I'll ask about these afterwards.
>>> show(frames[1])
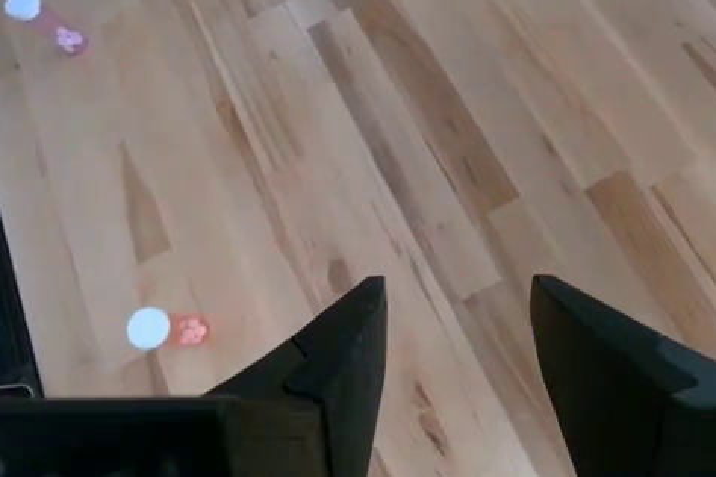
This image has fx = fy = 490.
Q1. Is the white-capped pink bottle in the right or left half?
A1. left

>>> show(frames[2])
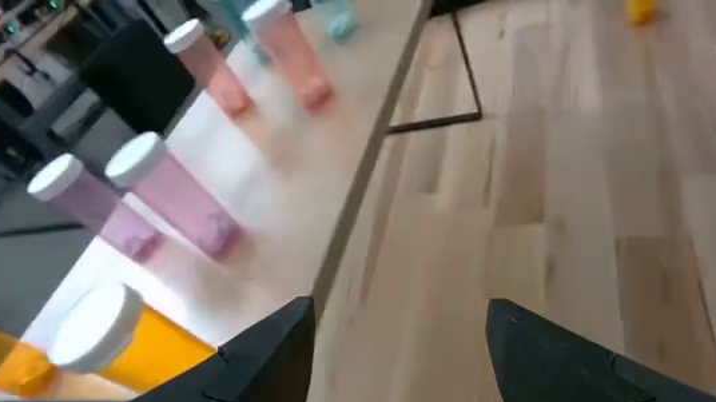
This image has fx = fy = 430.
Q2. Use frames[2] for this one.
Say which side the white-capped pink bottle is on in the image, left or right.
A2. left

